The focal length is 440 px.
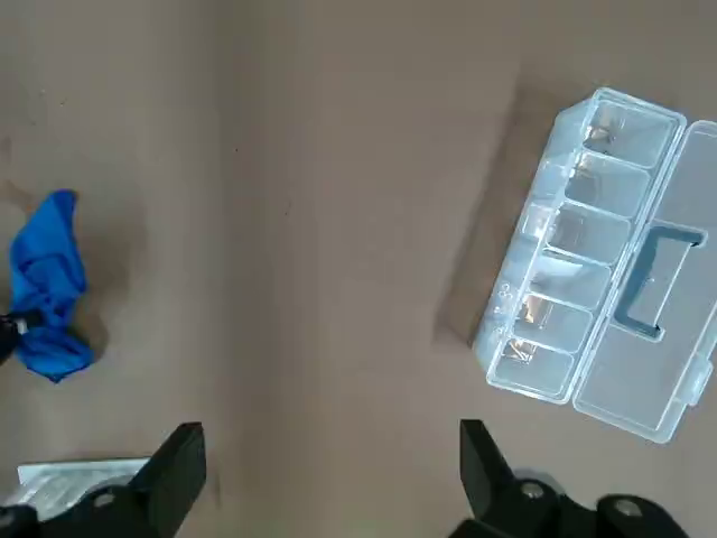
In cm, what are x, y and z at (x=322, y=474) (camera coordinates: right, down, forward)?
(-5.7, 30.5, 64.7)

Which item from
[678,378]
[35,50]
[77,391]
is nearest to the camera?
[678,378]

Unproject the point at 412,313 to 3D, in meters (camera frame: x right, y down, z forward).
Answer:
(0.073, 0.059, 0.603)

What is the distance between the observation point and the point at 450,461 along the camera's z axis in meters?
0.646

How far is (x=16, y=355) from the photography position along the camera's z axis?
0.609m

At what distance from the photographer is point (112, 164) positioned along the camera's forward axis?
0.560m

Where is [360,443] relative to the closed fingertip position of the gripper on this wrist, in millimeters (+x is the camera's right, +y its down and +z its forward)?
(9, 200, 483)

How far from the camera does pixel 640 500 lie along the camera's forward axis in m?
0.090

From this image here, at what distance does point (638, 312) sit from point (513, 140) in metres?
0.257

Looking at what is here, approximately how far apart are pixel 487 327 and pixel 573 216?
18.4 centimetres

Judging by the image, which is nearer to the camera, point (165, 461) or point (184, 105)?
point (165, 461)

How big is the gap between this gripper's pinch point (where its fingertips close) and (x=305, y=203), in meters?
0.445

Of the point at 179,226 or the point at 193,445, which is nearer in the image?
the point at 193,445

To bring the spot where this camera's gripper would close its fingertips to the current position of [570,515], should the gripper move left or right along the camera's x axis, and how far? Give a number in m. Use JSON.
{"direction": "right", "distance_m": 0.055}

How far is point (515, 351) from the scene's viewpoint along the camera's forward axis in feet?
1.941

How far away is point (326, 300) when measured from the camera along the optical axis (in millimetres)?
598

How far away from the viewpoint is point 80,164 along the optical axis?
56.0 cm

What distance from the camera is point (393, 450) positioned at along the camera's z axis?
0.641 m

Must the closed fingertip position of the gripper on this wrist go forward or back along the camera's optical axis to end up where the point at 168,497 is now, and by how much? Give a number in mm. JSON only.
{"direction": "back", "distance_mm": 43}

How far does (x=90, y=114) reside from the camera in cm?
54.8

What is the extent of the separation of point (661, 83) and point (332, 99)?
1.382 ft

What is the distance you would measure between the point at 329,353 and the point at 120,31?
0.490 m

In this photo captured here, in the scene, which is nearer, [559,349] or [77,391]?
[559,349]

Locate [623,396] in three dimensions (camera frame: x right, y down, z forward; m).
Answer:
(0.319, 0.152, 0.521)

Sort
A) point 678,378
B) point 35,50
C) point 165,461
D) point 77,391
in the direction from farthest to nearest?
point 77,391
point 35,50
point 678,378
point 165,461

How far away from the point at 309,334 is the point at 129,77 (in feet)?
1.322

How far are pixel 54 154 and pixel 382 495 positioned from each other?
661mm
